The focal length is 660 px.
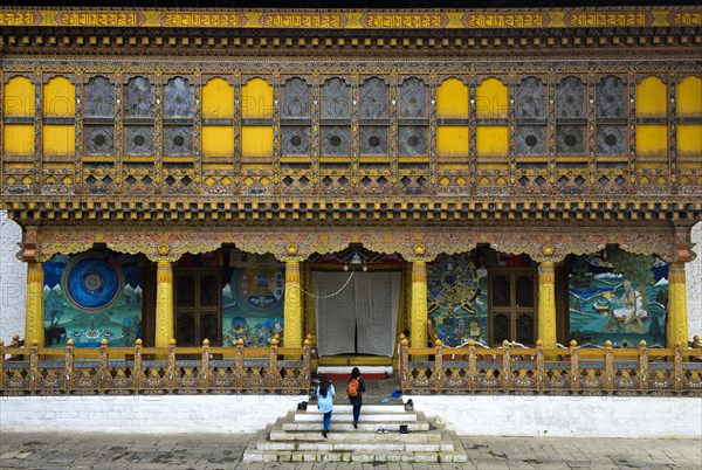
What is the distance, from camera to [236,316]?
1767 cm

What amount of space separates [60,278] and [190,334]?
146 inches

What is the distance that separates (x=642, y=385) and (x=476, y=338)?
430cm

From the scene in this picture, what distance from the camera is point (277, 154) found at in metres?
15.5

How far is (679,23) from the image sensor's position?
14.8 metres

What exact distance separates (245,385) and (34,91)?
27.6 ft

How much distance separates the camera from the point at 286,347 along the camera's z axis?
15117 millimetres

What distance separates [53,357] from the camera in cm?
1647

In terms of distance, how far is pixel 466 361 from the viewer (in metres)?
14.9

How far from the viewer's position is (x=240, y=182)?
50.6 feet

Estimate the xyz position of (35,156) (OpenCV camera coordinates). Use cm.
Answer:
(-733, -183, 1535)

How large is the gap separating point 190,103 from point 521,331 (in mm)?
10268

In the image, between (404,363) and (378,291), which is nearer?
(404,363)

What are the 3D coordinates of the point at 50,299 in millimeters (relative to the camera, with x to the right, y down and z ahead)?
(-7885, 1706, 17359)

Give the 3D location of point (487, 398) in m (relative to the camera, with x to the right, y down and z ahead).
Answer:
(3.03, 3.62, 14.67)

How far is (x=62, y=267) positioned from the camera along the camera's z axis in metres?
17.4

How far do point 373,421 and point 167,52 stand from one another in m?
9.64

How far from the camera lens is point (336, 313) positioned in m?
17.7

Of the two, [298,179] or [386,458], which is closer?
[386,458]

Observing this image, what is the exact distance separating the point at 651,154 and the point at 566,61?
9.61 feet
